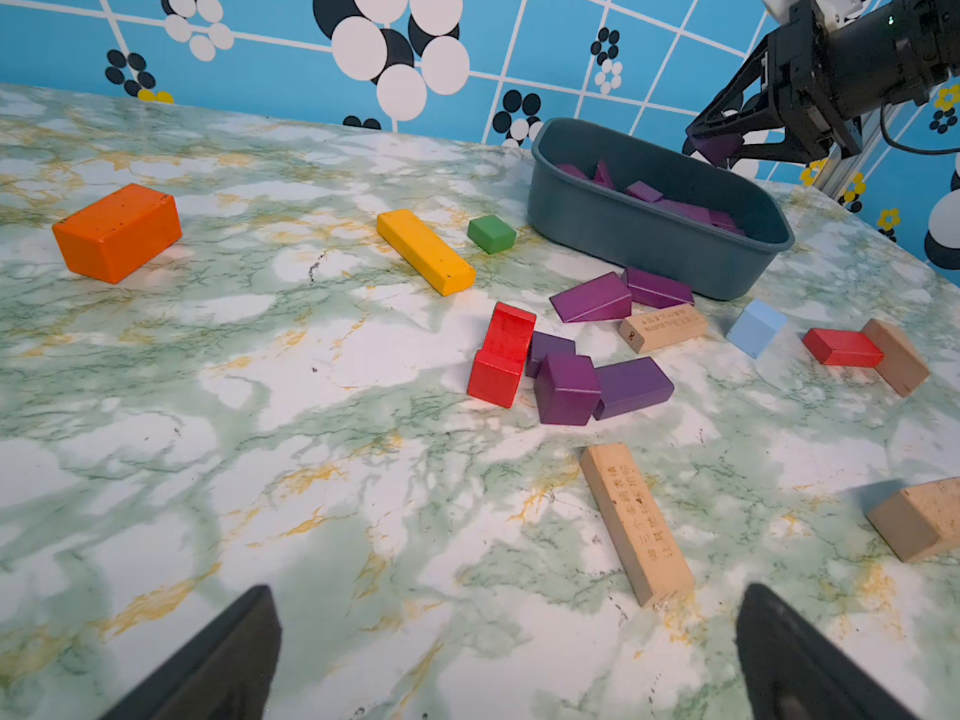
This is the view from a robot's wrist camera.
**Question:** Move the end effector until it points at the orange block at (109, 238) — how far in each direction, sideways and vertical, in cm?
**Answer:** left 22.0; up 1.7

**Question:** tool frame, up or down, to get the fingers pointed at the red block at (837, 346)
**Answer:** down

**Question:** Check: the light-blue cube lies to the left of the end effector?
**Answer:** No.

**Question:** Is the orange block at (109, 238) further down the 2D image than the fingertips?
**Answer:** No.

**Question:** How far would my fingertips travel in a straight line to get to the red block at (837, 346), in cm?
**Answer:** 42.0

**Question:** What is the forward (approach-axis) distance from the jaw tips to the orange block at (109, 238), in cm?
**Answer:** 20.0

